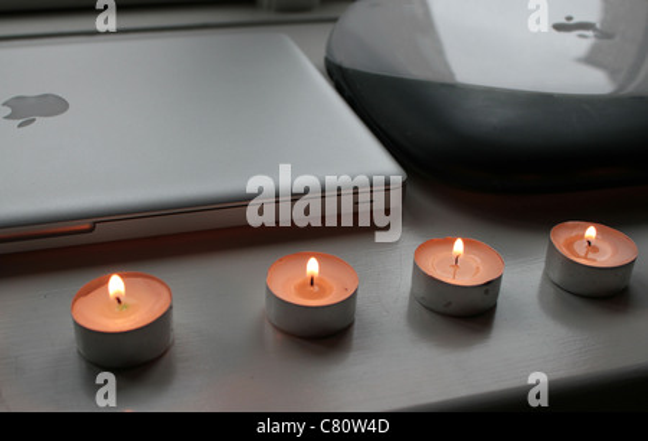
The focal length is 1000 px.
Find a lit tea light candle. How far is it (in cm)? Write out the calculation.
Location: (123, 319)
Endpoints: (77, 336), (170, 303)
Apparent size = sqrt((170 - 77)^2 + (336 - 303)^2) = 99 px
Real size: about 3.8 cm
Distance from the camera = focal length * real size / apparent size = 1000 * 3.8 / 99 = 38.4 cm
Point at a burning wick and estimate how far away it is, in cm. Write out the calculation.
Location: (457, 255)
Endpoints: (454, 277), (460, 239)
Apparent size = sqrt((460 - 454)^2 + (277 - 239)^2) = 38 px
Real size: about 1.6 cm
Distance from the camera = focal length * real size / apparent size = 1000 * 1.6 / 38 = 42.1 cm
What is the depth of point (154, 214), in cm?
43.2
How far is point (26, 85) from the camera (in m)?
0.515
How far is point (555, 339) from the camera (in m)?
0.402
